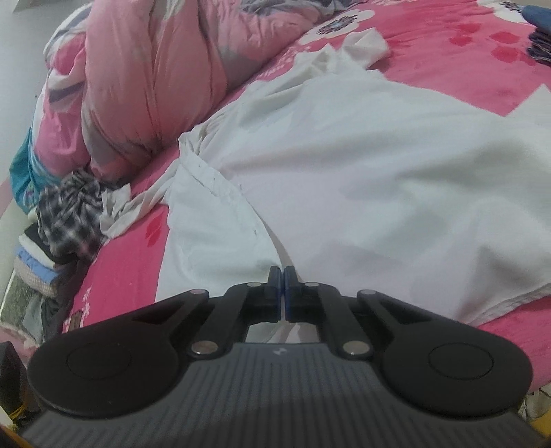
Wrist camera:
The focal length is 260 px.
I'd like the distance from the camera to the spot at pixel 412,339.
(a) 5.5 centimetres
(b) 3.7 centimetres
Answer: a
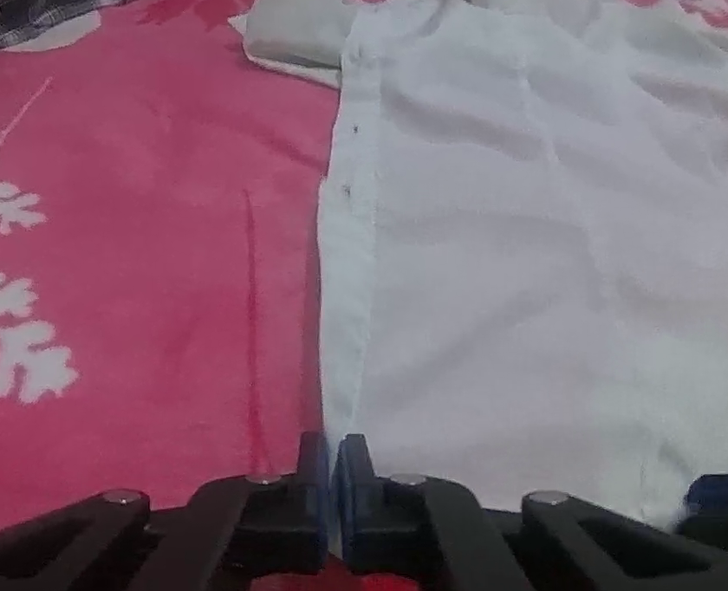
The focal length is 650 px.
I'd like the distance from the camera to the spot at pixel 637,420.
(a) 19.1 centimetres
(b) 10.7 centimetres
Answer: a
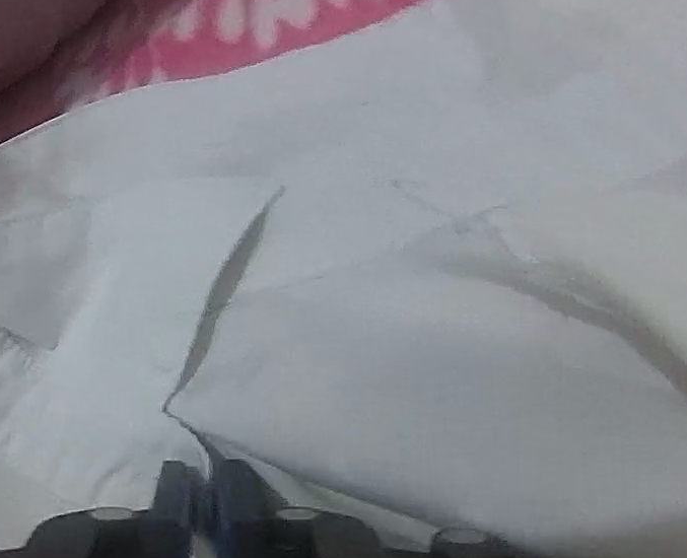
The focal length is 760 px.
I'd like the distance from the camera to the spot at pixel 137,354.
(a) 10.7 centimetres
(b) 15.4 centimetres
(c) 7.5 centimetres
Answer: b
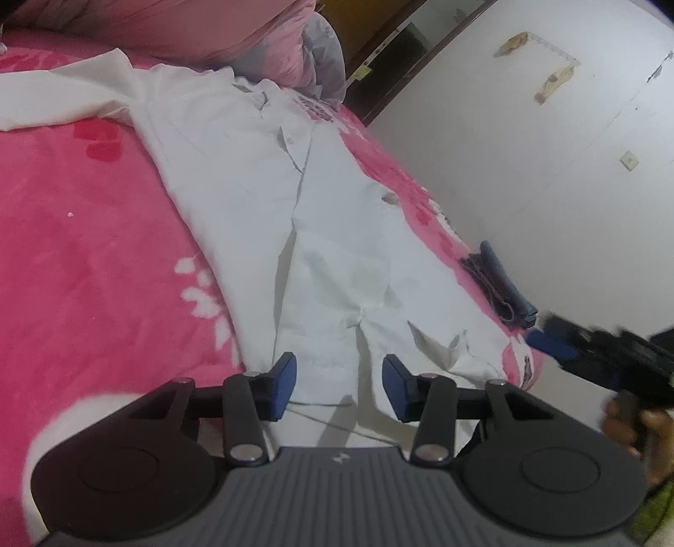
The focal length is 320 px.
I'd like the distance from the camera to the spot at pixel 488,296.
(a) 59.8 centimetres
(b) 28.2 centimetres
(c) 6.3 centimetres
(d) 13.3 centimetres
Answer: a
